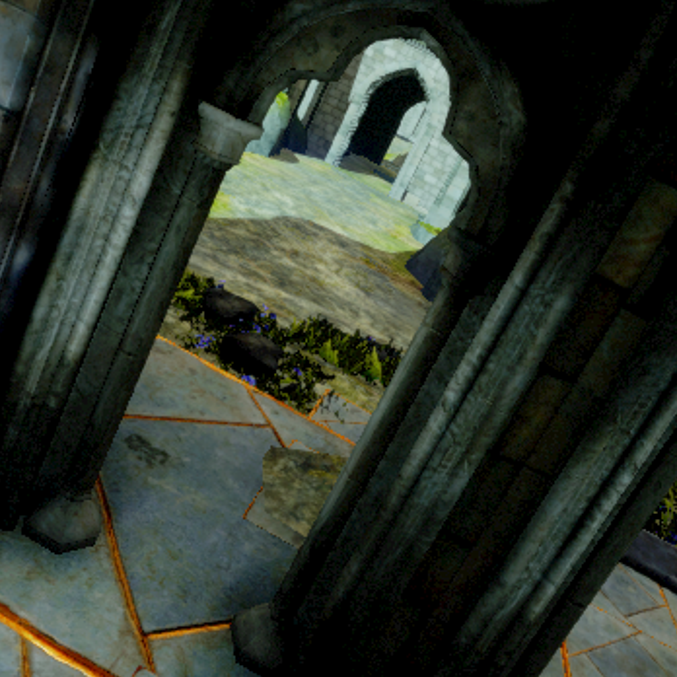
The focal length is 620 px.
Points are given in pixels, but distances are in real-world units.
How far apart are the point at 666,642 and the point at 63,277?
4.82 meters

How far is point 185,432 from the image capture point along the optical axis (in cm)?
437

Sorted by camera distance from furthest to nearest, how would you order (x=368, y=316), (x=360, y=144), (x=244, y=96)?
(x=360, y=144) → (x=368, y=316) → (x=244, y=96)

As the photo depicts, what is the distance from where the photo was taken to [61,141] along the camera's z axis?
2.38 m

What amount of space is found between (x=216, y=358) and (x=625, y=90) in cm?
455

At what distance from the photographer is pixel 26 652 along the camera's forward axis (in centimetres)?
270

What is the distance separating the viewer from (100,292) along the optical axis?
8.74 feet

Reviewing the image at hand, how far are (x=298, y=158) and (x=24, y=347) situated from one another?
20.5 m

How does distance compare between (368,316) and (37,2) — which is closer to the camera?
(37,2)

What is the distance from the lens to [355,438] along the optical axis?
5.35 m

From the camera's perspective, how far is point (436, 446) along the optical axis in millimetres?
2527

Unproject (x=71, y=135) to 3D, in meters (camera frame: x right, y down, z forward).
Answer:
(-1.04, -0.80, 2.39)

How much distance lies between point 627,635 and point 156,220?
430 cm

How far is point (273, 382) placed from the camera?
583 cm

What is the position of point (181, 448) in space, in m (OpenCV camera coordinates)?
(-1.01, 0.69, 4.22)

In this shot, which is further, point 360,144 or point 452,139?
point 360,144

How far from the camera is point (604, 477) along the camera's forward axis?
242 centimetres

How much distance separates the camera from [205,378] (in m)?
5.10

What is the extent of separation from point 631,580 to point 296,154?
790 inches

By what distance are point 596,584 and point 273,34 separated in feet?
8.44

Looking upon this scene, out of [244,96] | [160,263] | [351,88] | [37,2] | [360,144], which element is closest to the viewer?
[37,2]

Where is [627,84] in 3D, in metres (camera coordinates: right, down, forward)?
(0.98, -0.86, 1.98)

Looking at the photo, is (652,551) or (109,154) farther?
(652,551)
